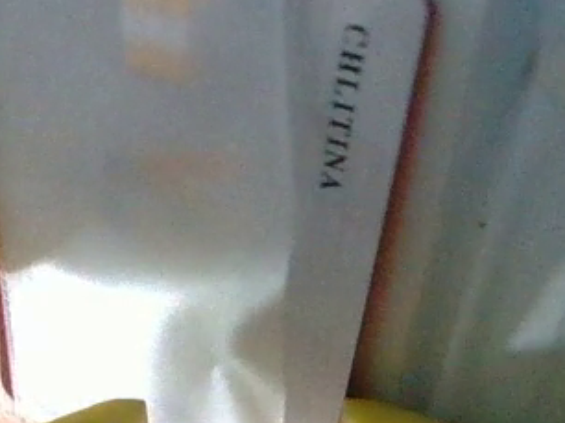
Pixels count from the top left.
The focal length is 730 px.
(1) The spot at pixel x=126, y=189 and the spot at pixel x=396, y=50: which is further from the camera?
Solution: the spot at pixel x=126, y=189
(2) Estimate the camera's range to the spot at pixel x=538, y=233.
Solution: 72 mm
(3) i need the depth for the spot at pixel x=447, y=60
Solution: 67 mm
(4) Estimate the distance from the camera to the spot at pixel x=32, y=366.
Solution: 119 mm
